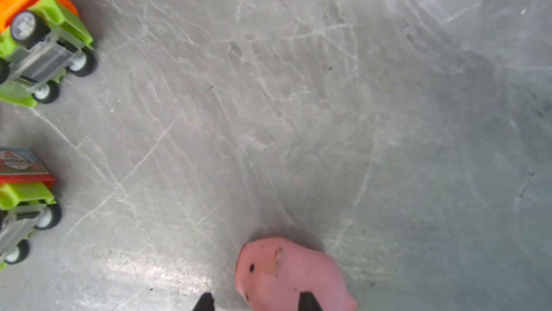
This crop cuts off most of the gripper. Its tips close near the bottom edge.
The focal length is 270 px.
Operator: What horizontal-and-vertical displacement aligns the gripper with the pink pig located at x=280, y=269? Reply in plain English.
Robot: Go 0.3 in right and 0.1 in up.
Operator: What distance along the pointing axis separates the jaws from the pink pig? Reply in plain English.
Robot: I'd say 0.6 in.
